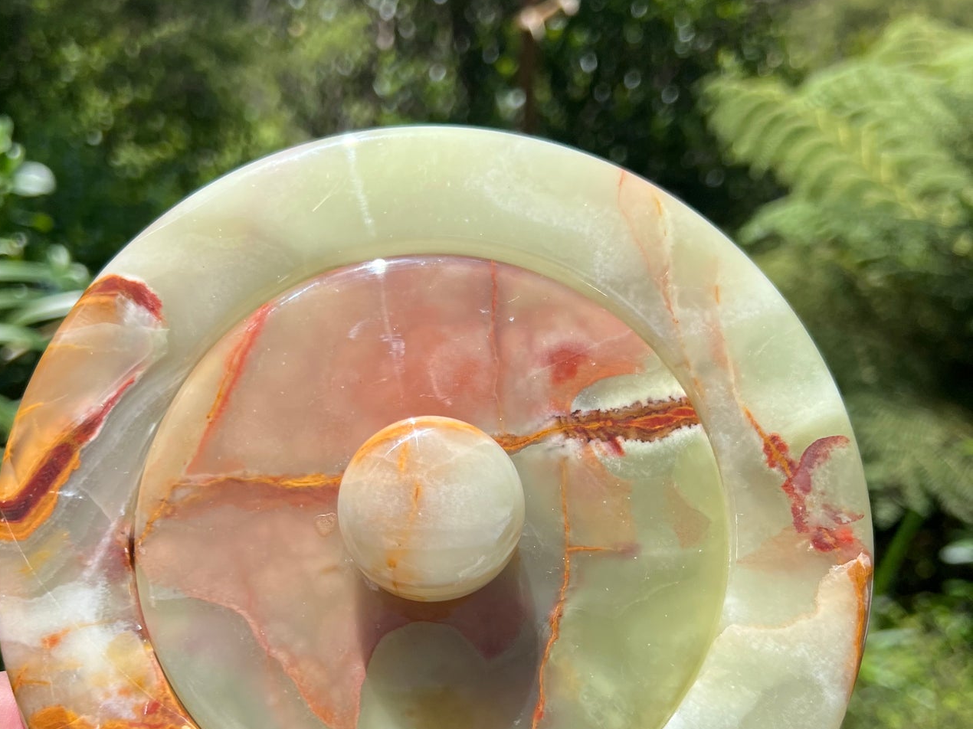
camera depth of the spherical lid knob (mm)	252
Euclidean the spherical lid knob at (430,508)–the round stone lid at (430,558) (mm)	10
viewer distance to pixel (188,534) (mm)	272
